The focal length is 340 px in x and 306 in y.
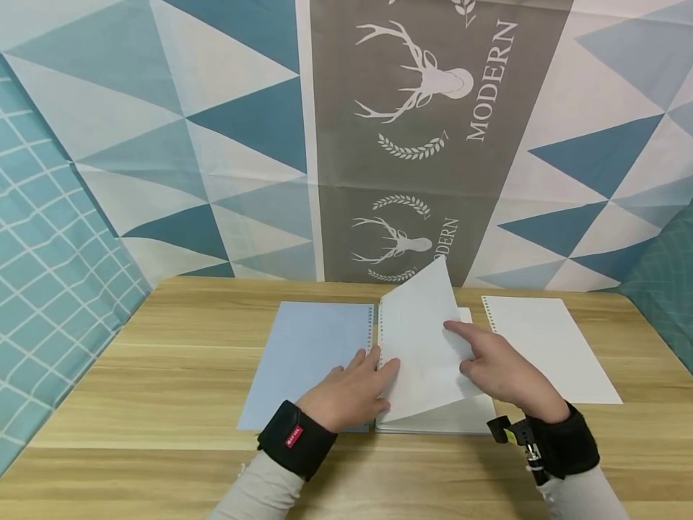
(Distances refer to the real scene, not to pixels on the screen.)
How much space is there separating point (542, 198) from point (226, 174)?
514mm

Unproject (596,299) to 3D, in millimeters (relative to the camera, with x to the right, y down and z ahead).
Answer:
(536, 96, 662)

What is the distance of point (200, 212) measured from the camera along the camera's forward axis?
62.1 cm

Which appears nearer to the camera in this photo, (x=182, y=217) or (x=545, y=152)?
(x=545, y=152)

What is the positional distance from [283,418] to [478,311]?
17.28 inches

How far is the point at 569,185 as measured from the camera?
1.625 feet

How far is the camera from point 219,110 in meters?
0.501

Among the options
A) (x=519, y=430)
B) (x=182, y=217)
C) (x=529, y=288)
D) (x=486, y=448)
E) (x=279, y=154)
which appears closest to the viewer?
(x=519, y=430)

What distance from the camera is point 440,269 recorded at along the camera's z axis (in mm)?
526

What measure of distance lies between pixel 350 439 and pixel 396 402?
0.084 m

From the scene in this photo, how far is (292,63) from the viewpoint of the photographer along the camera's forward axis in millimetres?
439

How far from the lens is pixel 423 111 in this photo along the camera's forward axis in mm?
453

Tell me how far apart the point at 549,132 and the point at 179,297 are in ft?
2.347

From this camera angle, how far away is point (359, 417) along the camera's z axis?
380 mm

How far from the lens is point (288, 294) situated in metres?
0.692

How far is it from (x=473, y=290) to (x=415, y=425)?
1.130 feet

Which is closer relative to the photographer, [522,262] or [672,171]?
[672,171]

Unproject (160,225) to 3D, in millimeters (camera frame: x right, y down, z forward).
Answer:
(-325, -67, 638)

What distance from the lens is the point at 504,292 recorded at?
2.253ft

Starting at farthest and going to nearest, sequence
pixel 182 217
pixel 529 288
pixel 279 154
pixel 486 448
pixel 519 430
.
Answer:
pixel 529 288 → pixel 182 217 → pixel 279 154 → pixel 486 448 → pixel 519 430

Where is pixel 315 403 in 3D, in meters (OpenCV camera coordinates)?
(-0.033, 0.172, 0.369)

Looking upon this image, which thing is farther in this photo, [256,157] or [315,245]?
[315,245]

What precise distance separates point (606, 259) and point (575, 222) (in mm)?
219
